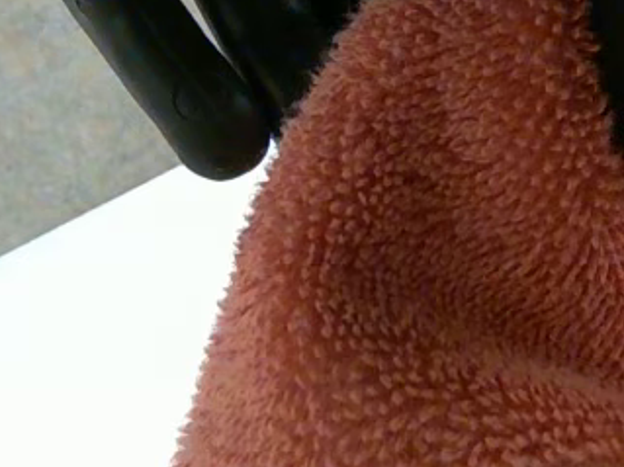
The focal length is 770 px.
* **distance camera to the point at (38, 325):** 57 cm
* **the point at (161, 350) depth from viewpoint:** 48 cm
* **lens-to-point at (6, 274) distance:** 68 cm
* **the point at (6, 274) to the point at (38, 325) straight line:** 14 cm
